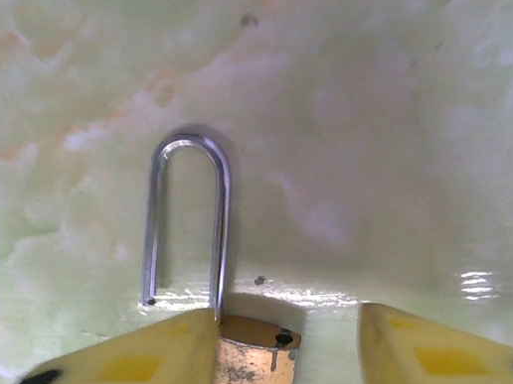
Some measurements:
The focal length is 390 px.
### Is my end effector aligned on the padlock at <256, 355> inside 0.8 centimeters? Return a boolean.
False

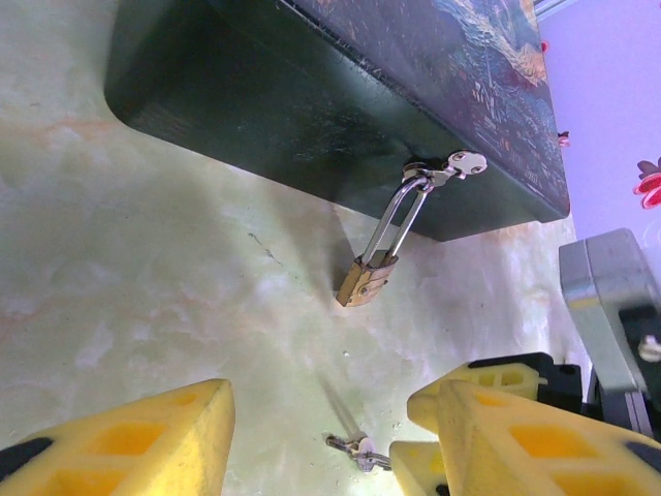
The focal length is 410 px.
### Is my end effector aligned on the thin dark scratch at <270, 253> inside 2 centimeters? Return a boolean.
False

